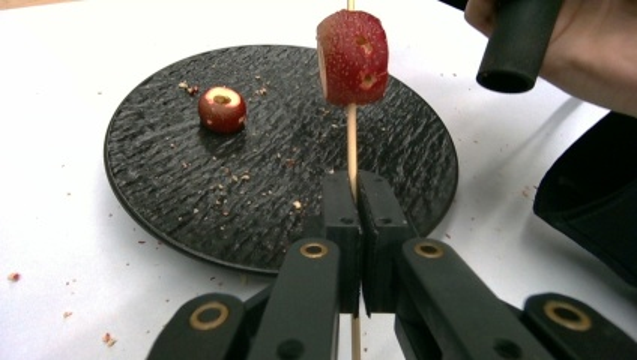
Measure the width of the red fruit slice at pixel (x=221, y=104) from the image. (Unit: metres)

Around 0.028m across.

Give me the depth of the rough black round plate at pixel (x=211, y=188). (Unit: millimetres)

About 174mm.

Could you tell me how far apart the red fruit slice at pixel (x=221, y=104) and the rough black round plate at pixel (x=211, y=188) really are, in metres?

I get 0.058m.

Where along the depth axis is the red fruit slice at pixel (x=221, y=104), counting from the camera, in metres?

Its depth is about 0.200m.

